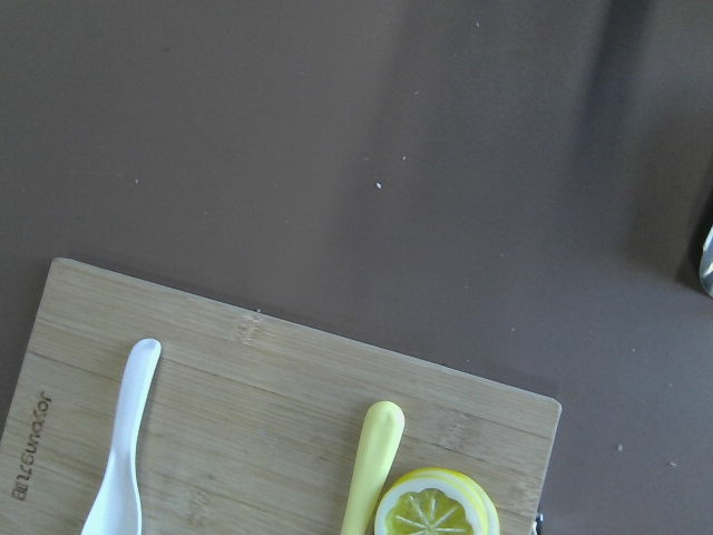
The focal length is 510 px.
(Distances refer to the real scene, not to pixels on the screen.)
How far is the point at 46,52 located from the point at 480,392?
383mm

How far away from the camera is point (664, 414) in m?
0.290

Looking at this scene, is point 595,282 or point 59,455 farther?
point 59,455

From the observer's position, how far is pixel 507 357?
12.03 inches

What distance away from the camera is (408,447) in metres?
0.293

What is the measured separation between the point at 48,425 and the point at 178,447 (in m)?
0.091

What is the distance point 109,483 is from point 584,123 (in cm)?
35.5

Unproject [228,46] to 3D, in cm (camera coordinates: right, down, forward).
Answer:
(-8.8, -15.0, 35.1)

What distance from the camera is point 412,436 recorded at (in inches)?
11.56

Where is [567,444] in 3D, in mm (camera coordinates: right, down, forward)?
(121, 103, 297)

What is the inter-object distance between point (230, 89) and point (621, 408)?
1.033 feet

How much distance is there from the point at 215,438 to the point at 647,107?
32.5cm

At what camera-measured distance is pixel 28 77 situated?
0.375 meters

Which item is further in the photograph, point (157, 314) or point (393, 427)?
point (157, 314)

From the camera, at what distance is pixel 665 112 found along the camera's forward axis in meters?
0.303

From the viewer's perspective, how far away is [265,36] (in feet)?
1.140

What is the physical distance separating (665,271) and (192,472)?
0.303 meters

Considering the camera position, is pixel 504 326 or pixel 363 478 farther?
pixel 504 326

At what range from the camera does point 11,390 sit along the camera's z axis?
1.165 ft

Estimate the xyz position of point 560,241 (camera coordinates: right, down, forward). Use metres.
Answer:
(0.121, -0.015, 0.306)

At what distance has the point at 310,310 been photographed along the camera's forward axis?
0.327 metres
